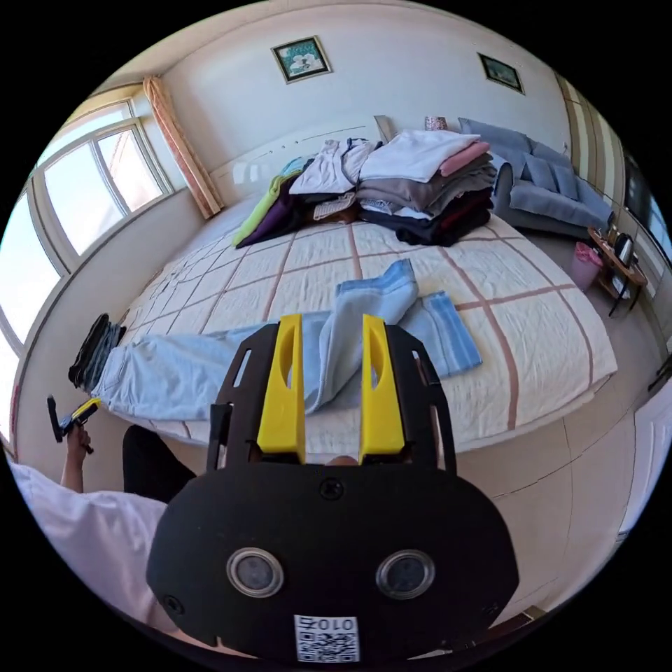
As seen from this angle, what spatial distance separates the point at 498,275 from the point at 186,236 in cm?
232.5

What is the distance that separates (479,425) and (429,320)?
0.162 metres

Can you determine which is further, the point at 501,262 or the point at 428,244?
the point at 428,244

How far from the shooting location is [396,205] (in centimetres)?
39.4

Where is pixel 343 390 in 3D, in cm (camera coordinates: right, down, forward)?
(0.8, 5.9, 24.7)

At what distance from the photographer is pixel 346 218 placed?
0.568 meters

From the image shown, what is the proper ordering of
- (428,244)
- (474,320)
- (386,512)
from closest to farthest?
(386,512)
(474,320)
(428,244)

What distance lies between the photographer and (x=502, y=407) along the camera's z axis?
7.71 inches

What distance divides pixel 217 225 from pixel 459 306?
1827mm

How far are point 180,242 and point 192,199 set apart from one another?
62.4 centimetres

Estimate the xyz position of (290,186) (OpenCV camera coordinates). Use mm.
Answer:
(-163, -557, 551)

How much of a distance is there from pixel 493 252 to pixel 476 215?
14.8cm

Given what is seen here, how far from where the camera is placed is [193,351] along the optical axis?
13.97 inches

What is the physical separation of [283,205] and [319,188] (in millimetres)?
144

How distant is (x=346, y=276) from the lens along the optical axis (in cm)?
39.8

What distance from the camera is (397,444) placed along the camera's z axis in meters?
0.061

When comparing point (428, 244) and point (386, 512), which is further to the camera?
point (428, 244)

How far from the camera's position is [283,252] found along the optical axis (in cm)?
55.3

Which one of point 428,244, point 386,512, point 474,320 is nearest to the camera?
point 386,512

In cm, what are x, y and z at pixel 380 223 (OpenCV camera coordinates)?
(12.8, -35.6, 50.8)

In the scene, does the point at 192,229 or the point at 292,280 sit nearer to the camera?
the point at 292,280

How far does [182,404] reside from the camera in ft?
0.999

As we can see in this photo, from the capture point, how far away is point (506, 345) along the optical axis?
221mm
